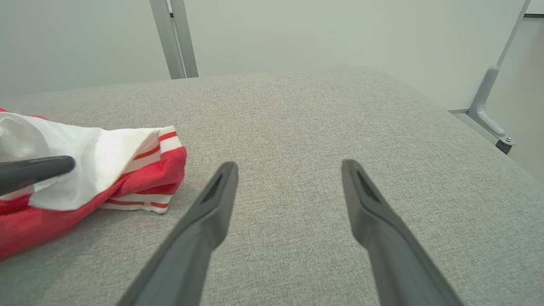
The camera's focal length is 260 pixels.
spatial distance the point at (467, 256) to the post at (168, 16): 73.1cm
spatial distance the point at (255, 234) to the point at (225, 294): 4.6cm
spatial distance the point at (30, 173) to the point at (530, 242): 36.0cm
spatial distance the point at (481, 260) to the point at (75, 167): 30.2cm
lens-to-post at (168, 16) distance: 63.7cm
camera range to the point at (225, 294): 17.1cm
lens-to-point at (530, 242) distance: 19.8cm
